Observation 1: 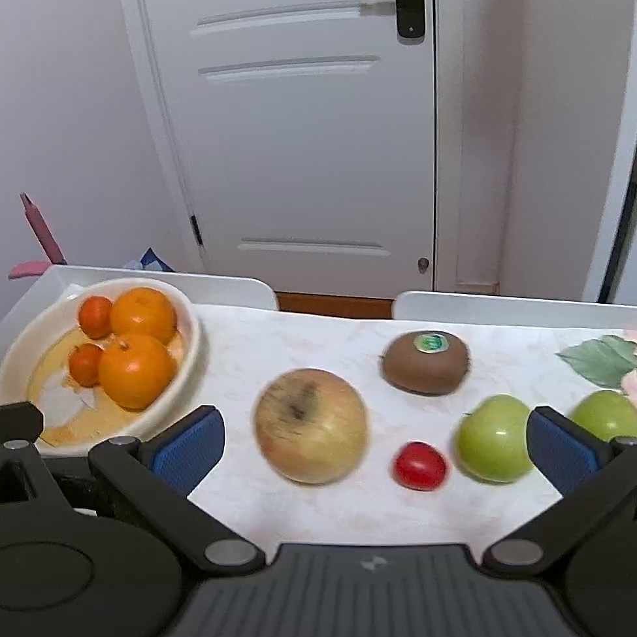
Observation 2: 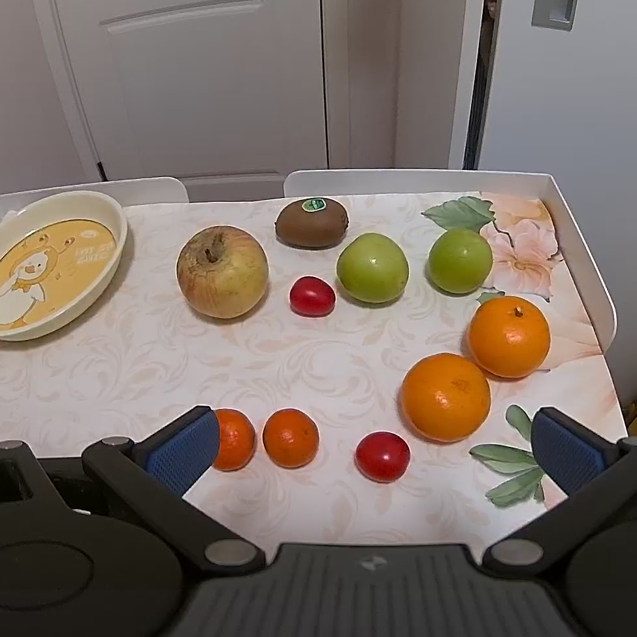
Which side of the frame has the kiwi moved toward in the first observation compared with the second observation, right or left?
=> right
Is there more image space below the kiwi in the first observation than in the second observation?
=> no
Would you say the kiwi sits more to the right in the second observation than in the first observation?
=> no
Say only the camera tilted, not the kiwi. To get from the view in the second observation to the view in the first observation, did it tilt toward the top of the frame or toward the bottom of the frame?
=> toward the top of the frame
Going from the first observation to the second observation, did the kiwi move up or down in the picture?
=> up
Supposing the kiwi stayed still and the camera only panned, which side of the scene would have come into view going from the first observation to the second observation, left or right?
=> right
